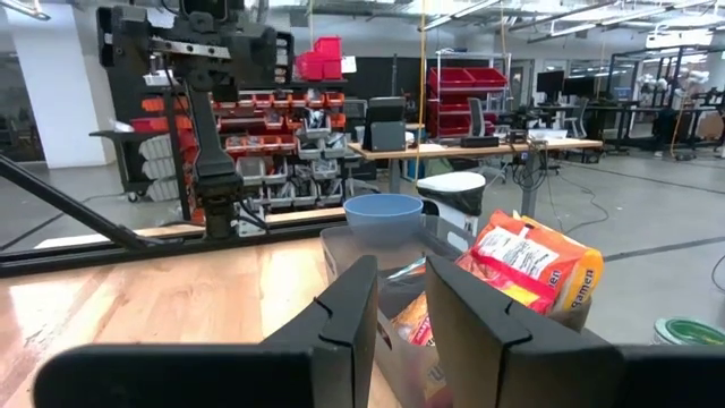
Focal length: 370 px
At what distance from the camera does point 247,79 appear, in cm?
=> 37.1 centimetres
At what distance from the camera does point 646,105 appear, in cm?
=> 507.1 centimetres
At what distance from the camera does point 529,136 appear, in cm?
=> 269.5 centimetres
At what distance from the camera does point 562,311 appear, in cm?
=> 31.6 centimetres
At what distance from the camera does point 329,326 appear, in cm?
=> 6.3 centimetres
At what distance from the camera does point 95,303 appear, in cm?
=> 51.0 centimetres
